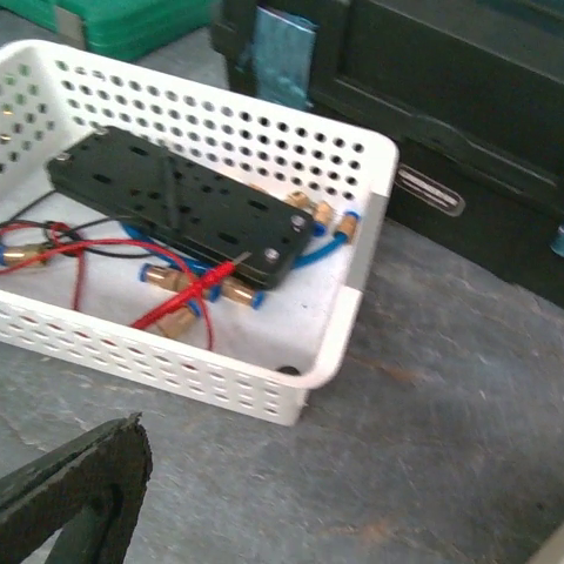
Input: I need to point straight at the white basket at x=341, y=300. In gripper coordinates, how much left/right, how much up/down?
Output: 5 mm left, 48 mm down.
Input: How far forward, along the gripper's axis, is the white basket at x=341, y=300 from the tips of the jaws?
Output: 147 mm.
